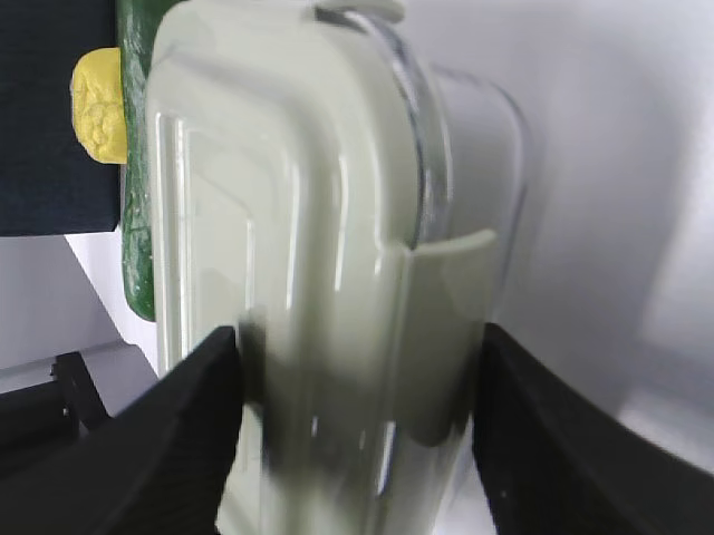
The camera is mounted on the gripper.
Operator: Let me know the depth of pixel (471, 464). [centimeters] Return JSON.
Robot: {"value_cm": 16.1}
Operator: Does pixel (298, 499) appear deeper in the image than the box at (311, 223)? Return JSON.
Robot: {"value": true}
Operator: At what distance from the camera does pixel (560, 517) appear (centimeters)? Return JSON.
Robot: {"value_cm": 7.3}
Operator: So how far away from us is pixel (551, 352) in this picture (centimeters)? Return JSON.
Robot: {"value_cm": 13.3}
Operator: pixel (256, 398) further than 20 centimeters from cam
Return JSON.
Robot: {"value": false}
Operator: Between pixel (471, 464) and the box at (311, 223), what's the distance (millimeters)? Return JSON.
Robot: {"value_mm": 106}
